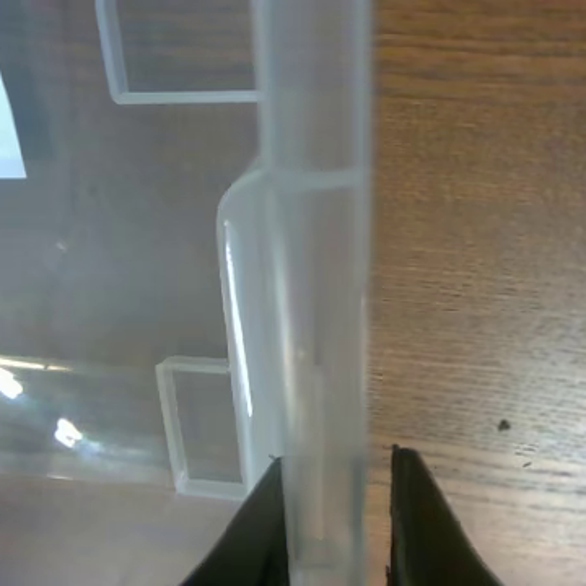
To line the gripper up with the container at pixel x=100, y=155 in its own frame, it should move 8.4 centimeters to the left and 3.6 centimeters up.
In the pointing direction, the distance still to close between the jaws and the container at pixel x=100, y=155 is 12.6 centimeters.
